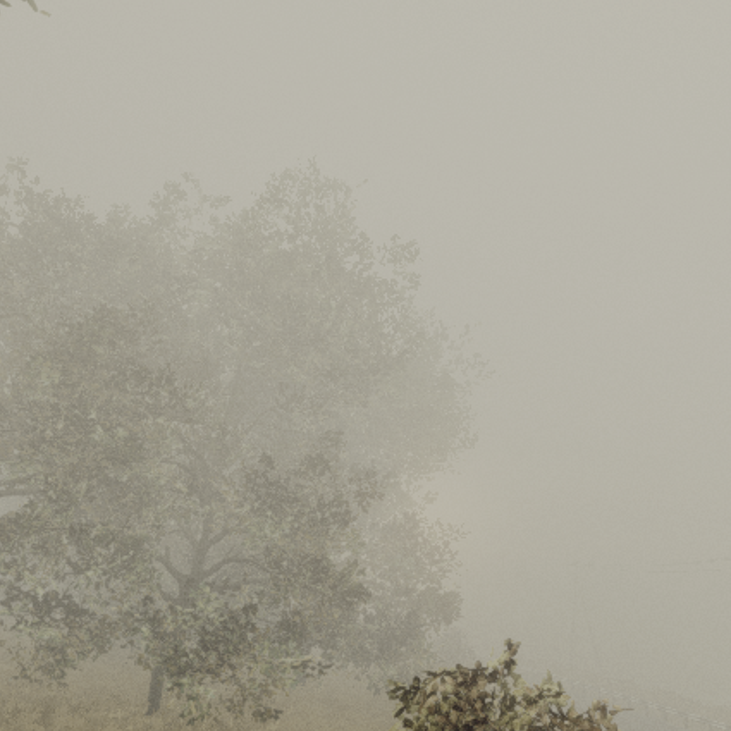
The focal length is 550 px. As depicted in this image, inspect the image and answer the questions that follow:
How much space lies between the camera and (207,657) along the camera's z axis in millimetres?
12433

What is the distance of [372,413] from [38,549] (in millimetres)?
15231

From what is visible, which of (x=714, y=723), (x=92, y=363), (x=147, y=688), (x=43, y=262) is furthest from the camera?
(x=714, y=723)

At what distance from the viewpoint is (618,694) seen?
3440 cm

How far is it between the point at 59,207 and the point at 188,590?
1174 centimetres

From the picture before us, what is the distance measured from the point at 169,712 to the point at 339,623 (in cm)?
562

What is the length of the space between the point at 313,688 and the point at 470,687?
2062 cm

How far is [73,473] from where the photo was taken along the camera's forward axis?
1389 cm

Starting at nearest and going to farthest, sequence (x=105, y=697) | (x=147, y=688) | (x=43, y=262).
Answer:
(x=43, y=262) < (x=105, y=697) < (x=147, y=688)

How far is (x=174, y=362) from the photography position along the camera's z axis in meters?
17.5

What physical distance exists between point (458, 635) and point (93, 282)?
33.0 m

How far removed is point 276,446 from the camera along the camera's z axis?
69.4 feet

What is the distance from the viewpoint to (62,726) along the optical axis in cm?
1302

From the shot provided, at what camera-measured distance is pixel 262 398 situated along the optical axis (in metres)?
23.5

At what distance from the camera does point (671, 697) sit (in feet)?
107

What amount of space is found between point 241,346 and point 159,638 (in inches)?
338

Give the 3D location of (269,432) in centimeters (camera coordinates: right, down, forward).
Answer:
(-388, 291, 2296)

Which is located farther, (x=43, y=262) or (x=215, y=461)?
(x=215, y=461)

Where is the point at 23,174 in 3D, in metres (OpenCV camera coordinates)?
(-9.38, -5.13, 16.87)

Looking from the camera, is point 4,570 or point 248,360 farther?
point 248,360

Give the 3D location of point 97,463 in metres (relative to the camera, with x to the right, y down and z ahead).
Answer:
(-6.62, 2.54, 14.14)

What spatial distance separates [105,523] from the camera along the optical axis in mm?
15245
